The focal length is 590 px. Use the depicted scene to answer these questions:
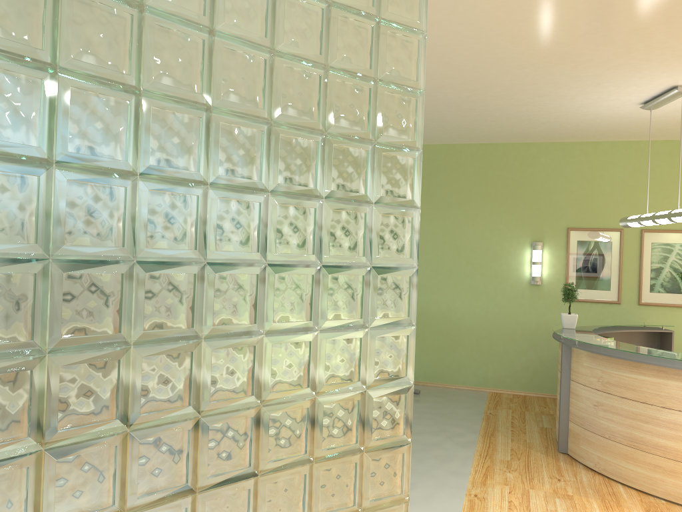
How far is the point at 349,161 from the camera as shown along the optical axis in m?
1.85

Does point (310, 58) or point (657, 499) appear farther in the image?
point (657, 499)

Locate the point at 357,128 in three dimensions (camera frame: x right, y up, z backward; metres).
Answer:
(0.05, 0.40, -1.87)

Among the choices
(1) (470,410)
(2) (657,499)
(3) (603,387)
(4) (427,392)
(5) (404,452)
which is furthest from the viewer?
(4) (427,392)

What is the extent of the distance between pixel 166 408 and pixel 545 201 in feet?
24.6

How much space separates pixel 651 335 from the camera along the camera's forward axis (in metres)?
7.42

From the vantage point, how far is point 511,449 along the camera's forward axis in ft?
19.0

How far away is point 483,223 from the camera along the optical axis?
27.4ft

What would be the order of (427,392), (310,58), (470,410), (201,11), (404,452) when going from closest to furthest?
(201,11)
(310,58)
(404,452)
(470,410)
(427,392)

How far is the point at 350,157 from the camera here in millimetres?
1858

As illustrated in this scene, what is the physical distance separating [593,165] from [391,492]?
7.09m

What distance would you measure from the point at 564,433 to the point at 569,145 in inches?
161

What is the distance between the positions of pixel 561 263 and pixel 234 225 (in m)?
7.26

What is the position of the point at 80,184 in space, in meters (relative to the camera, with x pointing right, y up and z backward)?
(-0.57, 0.16, -1.29)

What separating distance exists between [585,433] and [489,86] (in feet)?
11.0

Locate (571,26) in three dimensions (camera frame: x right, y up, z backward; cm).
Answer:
(162, 161, -415)

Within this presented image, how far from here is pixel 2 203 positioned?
3.83ft

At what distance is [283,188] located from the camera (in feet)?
5.57

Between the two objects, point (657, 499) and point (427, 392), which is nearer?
point (657, 499)

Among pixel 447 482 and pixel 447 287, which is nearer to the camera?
pixel 447 482

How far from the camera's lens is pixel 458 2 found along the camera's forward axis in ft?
12.6

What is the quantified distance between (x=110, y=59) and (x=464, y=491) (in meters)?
4.35

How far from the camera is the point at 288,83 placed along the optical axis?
5.60 feet
